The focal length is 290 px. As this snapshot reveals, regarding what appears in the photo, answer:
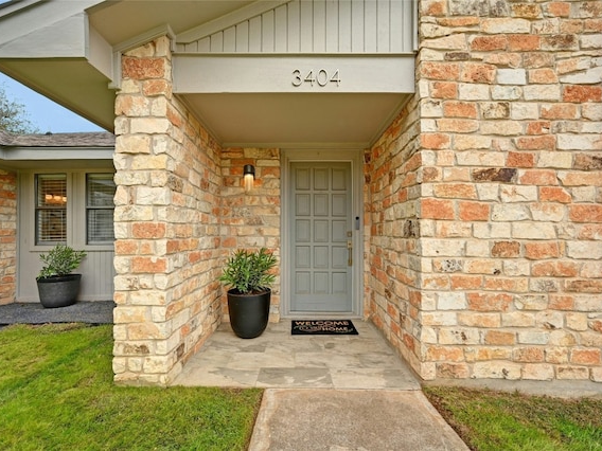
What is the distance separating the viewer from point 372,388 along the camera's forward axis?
2223 mm

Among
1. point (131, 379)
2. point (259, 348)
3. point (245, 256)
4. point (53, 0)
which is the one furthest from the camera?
point (245, 256)

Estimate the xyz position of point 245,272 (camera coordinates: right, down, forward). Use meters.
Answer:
(-0.62, 0.52, 3.12)

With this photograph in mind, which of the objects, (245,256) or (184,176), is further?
(245,256)

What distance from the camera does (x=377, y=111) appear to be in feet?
9.07

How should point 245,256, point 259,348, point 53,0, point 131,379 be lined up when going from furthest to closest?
point 245,256
point 259,348
point 131,379
point 53,0

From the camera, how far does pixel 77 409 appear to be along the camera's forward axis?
1.92 m

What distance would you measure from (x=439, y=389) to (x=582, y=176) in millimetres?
1969

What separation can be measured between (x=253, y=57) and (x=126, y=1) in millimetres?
898

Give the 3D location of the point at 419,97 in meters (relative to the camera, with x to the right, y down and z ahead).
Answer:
(0.93, -1.01, 2.30)

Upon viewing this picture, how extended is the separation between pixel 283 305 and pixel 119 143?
2.62 meters

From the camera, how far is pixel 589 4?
2273 mm

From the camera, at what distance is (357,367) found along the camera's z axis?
2514 millimetres

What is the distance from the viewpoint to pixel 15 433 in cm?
169

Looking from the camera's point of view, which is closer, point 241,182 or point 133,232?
point 133,232

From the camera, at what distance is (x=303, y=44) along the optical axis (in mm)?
2303

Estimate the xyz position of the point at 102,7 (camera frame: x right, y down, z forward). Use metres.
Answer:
(-1.30, -1.42, 1.82)

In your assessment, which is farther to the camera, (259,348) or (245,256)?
(245,256)

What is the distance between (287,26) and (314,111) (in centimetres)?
71

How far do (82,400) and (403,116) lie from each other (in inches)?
135

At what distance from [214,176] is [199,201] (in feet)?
1.98

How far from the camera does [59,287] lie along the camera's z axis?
4.25 m

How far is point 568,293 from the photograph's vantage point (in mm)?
2278
